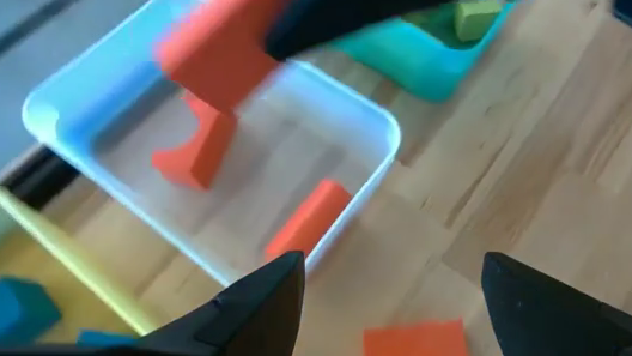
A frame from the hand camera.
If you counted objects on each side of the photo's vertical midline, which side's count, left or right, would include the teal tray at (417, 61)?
Right.

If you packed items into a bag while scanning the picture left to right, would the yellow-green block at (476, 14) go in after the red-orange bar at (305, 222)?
Yes.

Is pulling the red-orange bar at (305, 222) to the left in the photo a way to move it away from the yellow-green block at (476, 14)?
Yes.

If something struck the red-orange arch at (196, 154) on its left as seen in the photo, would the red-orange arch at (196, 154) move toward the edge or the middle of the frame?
The middle.

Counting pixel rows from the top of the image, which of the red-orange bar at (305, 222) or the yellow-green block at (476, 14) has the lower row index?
The yellow-green block.

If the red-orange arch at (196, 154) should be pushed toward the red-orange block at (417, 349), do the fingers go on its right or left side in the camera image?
Left.

